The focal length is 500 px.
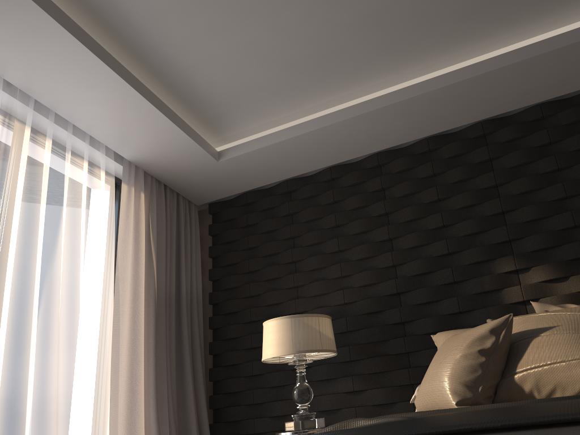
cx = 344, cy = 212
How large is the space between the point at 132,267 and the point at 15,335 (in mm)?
979

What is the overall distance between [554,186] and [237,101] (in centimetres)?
216

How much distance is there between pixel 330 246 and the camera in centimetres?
376

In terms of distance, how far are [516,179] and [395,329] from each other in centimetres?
131

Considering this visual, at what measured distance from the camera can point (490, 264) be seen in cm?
326

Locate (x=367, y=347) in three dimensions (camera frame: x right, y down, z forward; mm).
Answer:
(154, 926, 3420)

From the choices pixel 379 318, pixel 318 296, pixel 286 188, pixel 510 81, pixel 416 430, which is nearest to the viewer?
pixel 416 430

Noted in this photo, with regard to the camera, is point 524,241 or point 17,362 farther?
point 524,241

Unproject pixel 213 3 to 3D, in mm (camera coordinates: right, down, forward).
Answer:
(-670, -1073, 2554)

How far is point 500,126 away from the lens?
3.50 meters

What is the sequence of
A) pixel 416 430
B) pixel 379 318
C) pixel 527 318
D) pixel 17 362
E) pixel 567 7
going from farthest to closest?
pixel 379 318 → pixel 567 7 → pixel 17 362 → pixel 527 318 → pixel 416 430

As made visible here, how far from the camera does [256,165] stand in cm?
383

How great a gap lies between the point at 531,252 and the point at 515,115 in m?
0.99

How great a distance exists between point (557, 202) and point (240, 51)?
7.15 ft

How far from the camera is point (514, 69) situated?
3.04 m

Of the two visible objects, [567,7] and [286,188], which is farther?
[286,188]

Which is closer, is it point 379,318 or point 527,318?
point 527,318

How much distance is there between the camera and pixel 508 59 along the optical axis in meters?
3.00

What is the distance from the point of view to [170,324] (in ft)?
12.0

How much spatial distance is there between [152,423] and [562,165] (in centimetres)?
308

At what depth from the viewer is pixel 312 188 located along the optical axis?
13.0 feet

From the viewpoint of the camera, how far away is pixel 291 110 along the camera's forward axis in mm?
3521

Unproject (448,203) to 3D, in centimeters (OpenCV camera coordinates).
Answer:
(73, -6, 350)
